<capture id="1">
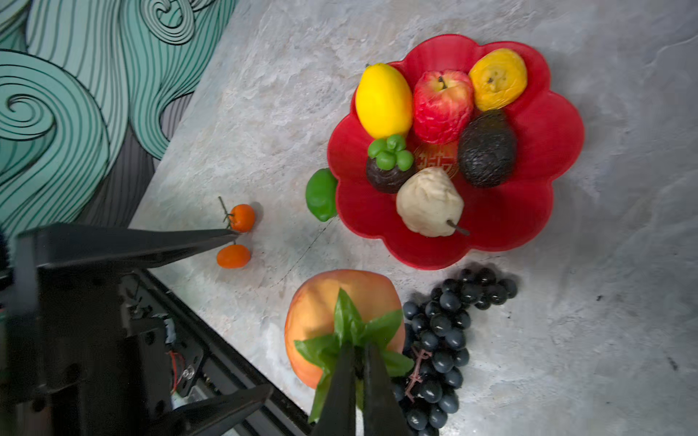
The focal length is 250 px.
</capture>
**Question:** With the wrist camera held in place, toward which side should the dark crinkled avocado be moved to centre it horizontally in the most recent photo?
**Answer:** Left.

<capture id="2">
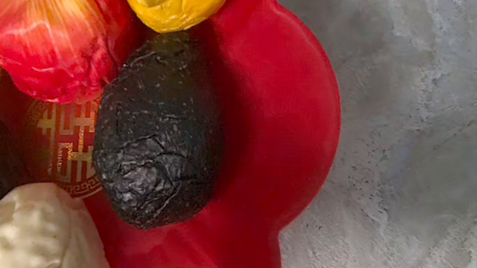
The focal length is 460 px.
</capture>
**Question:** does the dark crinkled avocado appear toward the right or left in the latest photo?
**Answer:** Left.

